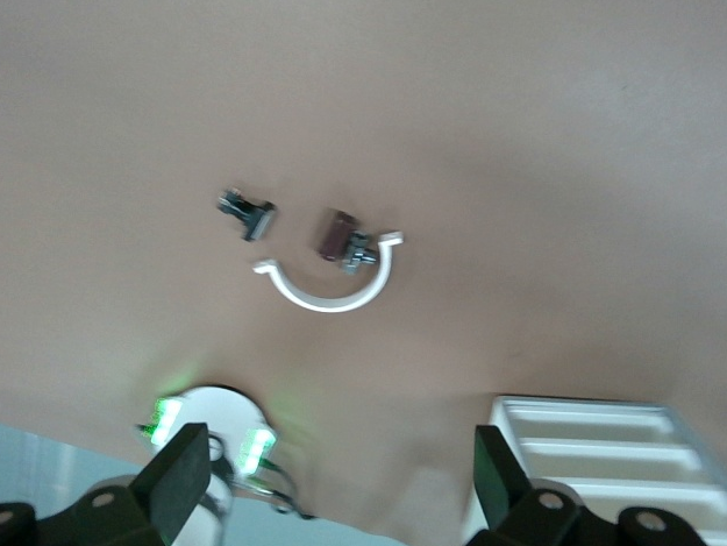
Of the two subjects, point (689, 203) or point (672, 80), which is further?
point (689, 203)

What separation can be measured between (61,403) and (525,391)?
775 millimetres

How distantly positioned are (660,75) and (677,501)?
21.51 inches

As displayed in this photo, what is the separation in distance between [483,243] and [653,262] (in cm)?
23.5

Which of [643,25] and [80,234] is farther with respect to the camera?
[80,234]

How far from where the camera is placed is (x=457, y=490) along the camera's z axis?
83.4cm

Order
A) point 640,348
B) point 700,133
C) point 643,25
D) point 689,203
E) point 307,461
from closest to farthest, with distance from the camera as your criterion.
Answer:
point 643,25
point 700,133
point 689,203
point 640,348
point 307,461

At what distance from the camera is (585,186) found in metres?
0.557

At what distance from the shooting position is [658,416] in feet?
2.315

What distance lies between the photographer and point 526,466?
0.601m

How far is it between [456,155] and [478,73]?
0.092m

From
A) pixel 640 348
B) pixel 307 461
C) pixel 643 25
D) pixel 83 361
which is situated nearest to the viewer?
pixel 643 25

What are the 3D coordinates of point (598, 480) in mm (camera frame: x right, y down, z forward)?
(315, 278, 591)

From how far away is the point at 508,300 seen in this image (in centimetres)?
63.8

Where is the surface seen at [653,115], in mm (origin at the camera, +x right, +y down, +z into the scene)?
(335, -182, 515)

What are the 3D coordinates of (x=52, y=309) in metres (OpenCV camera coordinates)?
(-0.463, 0.054, 0.672)

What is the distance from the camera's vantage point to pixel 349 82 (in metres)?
0.512

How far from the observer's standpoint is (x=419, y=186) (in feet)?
1.856

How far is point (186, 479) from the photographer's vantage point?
13.2 cm

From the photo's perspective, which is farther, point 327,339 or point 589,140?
point 327,339

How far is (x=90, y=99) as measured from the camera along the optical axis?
53.1 cm

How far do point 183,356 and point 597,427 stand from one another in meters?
0.672

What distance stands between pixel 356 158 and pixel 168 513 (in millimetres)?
479
